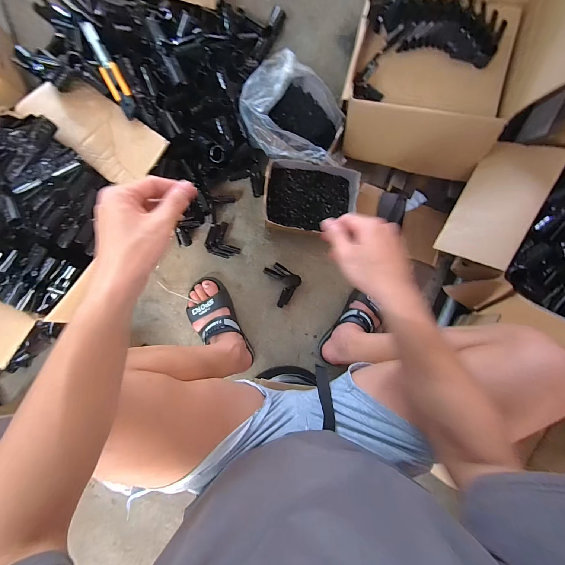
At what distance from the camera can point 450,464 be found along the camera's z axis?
1.079ft

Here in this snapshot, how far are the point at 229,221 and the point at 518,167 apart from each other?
641mm

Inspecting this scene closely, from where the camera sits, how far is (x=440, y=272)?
2.518 feet

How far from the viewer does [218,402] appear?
43.7cm

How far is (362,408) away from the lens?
0.486m

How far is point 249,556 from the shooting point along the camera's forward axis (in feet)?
0.794

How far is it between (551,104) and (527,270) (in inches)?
15.87

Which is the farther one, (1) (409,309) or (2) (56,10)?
(2) (56,10)

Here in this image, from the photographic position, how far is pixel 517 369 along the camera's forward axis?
37.9 cm

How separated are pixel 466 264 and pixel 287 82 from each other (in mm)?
541

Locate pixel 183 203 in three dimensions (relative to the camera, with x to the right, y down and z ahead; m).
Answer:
(-0.110, -0.088, 0.316)

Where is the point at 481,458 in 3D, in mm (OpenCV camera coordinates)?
(212, 188, 303)

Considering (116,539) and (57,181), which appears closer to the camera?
(57,181)

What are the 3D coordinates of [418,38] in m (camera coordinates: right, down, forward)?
(0.295, -0.530, 0.618)

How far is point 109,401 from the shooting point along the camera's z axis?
277 millimetres

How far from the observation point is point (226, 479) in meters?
0.340

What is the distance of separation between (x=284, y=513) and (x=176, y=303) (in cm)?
55.3

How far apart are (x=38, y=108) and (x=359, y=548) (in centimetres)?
83.1

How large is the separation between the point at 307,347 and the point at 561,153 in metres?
0.678

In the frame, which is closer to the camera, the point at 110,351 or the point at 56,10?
the point at 110,351

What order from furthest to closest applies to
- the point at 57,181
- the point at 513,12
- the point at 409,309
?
the point at 513,12 → the point at 57,181 → the point at 409,309

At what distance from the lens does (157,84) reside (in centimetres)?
56.8

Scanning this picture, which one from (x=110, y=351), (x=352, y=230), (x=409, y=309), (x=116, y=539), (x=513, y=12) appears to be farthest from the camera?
(x=116, y=539)
